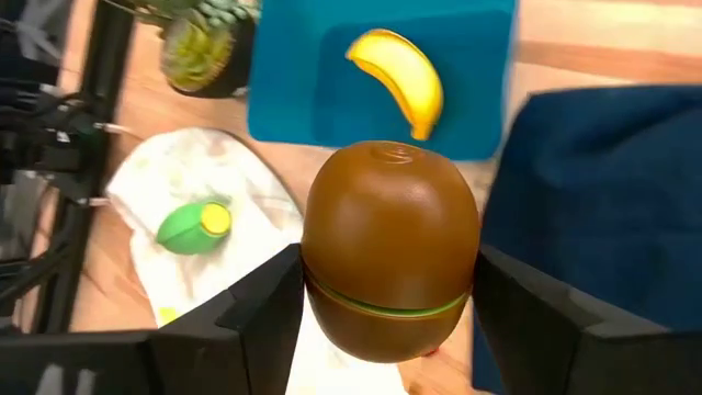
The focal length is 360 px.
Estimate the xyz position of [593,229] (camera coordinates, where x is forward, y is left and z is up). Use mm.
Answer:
(201, -134, -18)

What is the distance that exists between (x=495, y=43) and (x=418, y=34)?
6.1cm

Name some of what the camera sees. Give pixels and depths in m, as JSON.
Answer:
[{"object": "brown kiwi", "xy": [391, 263], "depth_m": 0.084}]

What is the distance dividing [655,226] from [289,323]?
209 mm

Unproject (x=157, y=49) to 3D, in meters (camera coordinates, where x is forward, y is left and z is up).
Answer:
(0.448, 0.255, 0.188)

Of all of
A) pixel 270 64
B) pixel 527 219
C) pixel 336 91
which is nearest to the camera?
pixel 527 219

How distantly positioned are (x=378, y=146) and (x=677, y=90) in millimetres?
191

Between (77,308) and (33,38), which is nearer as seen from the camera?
(77,308)

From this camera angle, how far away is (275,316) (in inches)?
2.97

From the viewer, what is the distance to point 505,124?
0.244m

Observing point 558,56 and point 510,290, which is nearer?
point 510,290

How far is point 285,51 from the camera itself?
294mm

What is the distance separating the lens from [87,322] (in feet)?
1.698

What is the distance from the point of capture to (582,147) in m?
0.199

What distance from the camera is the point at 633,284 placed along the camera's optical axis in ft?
0.676

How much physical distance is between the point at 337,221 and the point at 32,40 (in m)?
3.394

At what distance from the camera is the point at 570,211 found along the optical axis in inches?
7.91

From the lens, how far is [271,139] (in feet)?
0.916
